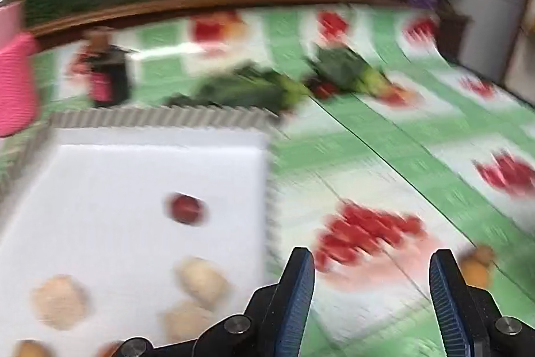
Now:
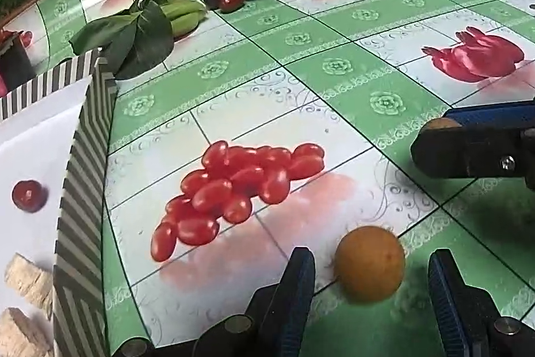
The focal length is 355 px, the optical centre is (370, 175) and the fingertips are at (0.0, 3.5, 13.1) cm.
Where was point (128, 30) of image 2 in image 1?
[255, 94]
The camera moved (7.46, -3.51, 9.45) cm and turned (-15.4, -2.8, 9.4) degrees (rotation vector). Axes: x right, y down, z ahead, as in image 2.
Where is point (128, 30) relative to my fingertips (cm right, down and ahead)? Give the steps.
In image 1: (255, 94)
Lens distortion: too large to triangulate
Estimated depth: about 21.7 cm
Right of the camera: about -19.3 cm
Down from the camera: about -11.5 cm
Offset = (right, down, depth) - fingertips = (-19.3, -11.5, 21.7) - (0.0, 3.5, 13.1) = (-19.3, -15.0, 8.6) cm
Between the fingers? no
